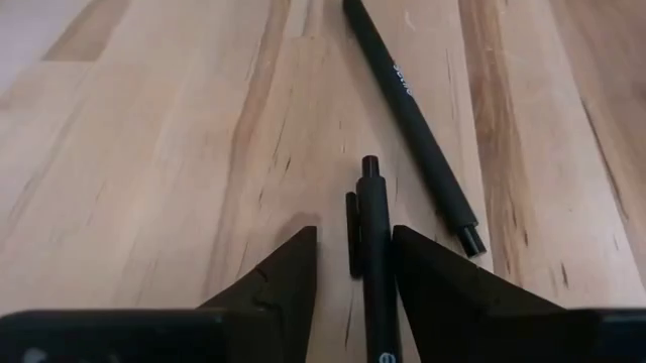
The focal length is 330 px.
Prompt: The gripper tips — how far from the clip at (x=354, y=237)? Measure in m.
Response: 0.012 m

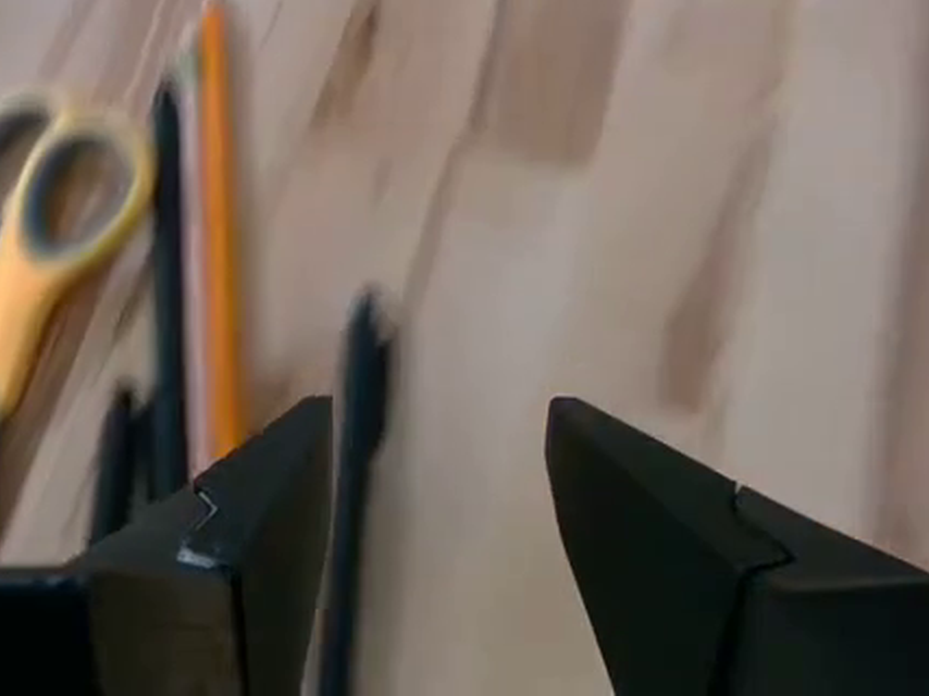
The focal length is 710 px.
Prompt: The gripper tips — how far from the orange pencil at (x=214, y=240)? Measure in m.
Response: 0.126 m

